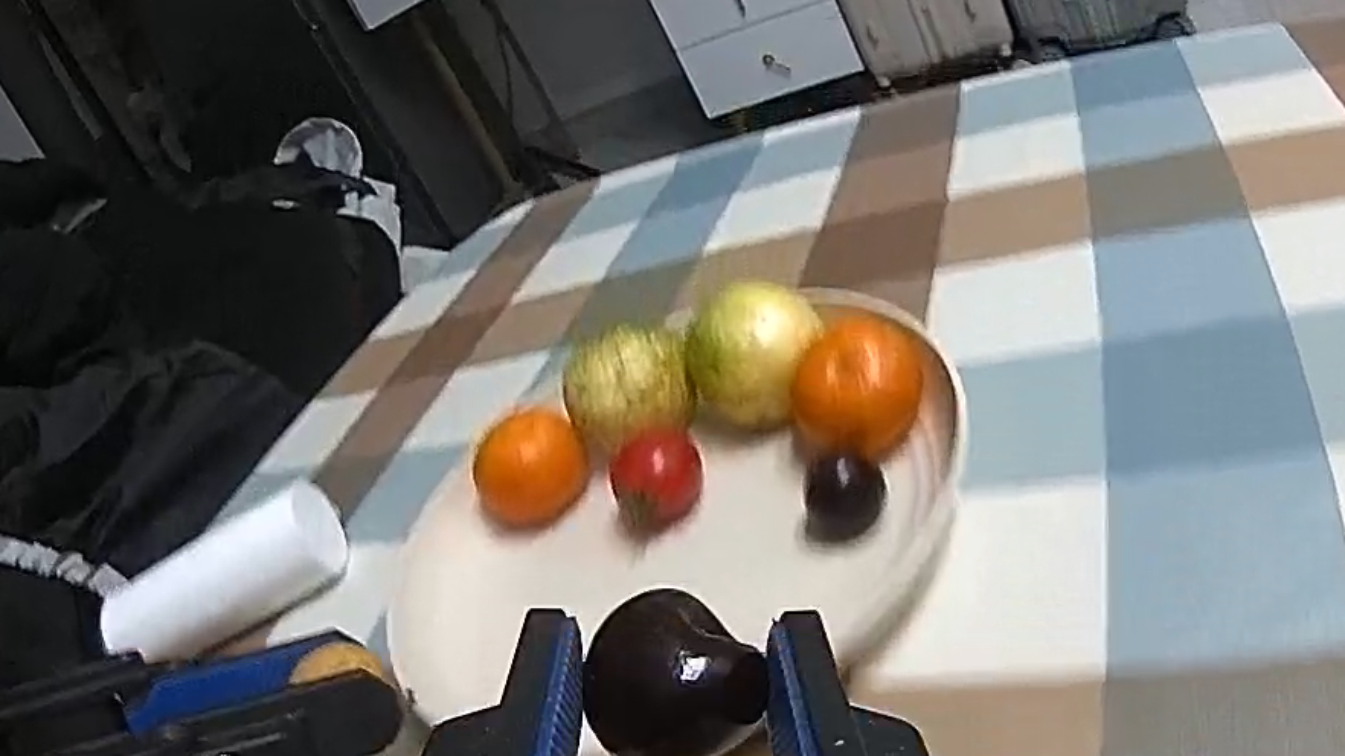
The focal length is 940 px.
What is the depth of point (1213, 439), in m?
0.243
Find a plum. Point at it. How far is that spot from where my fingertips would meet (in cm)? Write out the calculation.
Where the fingertips would meet: at (676, 674), depth: about 12.9 cm
Plum: at (673, 697), depth: about 12.4 cm
Forward = object depth - fingertip depth = 12.4 - 12.9 = -0.5 cm
Right of the fingertips: about 0.0 cm
Down from the fingertips: about 0.2 cm
Distance = sqrt(forward^2 + right^2 + down^2) = sqrt((-0.5)^2 + 0.0^2 + 0.2^2) = 0.5 cm
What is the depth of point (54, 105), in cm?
241.3
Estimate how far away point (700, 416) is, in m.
0.362
